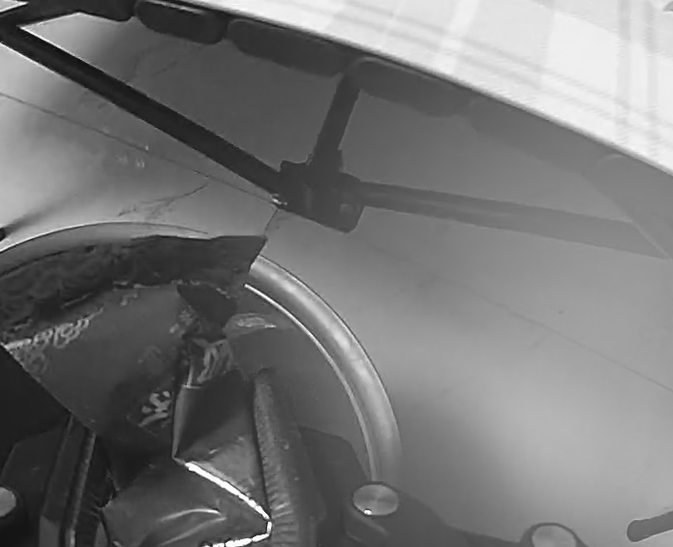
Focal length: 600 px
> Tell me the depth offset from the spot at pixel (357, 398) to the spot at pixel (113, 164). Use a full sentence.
The front-to-back separation from the spot at pixel (357, 398) back to the spot at pixel (113, 164) is 46.1 centimetres.
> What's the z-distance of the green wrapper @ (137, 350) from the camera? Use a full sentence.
The camera is separated from the green wrapper @ (137, 350) by 9.0 centimetres.
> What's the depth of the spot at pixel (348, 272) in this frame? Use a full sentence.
The spot at pixel (348, 272) is at a depth of 66.2 centimetres.
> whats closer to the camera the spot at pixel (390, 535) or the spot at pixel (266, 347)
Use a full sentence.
In this photo, of the spot at pixel (390, 535) and the spot at pixel (266, 347), the one closer to the camera is the spot at pixel (390, 535).
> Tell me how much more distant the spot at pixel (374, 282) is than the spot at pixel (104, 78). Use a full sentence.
Subtracting the depth of the spot at pixel (104, 78) from that of the spot at pixel (374, 282) gives 35.9 centimetres.
